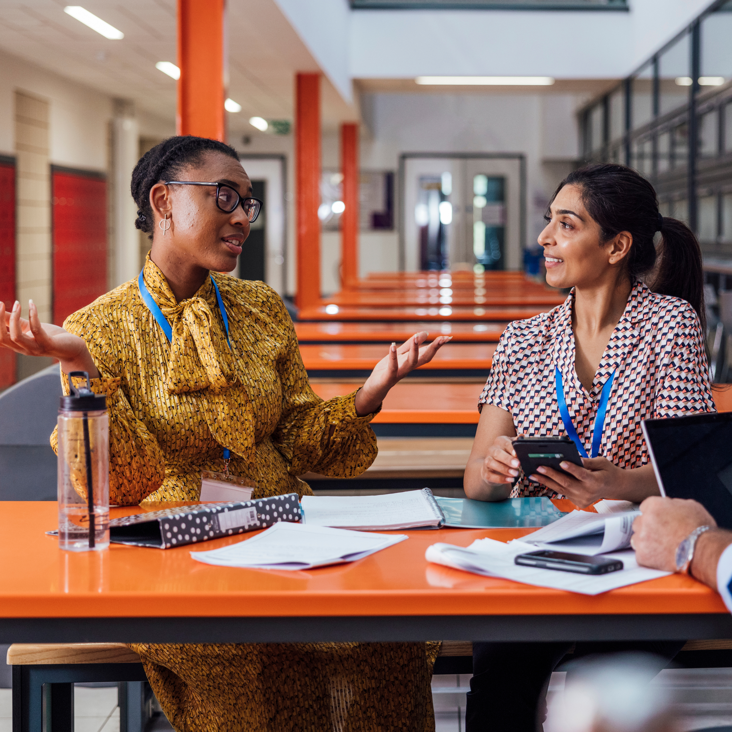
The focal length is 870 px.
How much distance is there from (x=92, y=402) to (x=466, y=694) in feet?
2.70

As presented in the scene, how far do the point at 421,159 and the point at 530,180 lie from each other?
166cm

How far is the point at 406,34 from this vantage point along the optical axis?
8875 mm

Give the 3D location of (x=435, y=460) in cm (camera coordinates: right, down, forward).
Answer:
(27, 36, 334)

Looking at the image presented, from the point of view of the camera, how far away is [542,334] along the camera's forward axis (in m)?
1.81

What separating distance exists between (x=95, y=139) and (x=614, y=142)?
19.3 ft

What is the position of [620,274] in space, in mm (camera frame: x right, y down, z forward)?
(538, -193, 1843)

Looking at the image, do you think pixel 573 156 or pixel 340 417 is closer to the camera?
pixel 340 417

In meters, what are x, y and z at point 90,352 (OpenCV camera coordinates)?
(-0.49, -0.02, 1.53)

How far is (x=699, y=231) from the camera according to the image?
7156 mm

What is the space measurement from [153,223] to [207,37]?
98.7 inches

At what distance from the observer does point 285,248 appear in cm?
1300

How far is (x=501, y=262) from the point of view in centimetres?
1325

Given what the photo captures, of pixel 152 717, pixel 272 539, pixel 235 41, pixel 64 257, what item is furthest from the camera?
pixel 64 257

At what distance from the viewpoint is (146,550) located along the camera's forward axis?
121 cm

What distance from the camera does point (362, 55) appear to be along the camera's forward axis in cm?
894

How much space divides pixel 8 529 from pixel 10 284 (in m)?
6.04

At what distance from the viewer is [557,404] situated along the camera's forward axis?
1716mm

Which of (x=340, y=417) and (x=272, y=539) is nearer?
(x=272, y=539)

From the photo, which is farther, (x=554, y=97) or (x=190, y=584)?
(x=554, y=97)

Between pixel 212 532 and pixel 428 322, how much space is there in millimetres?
3936

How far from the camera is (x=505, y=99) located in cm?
1286

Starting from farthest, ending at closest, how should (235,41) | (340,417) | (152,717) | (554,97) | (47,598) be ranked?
(554,97) > (235,41) > (152,717) > (340,417) > (47,598)
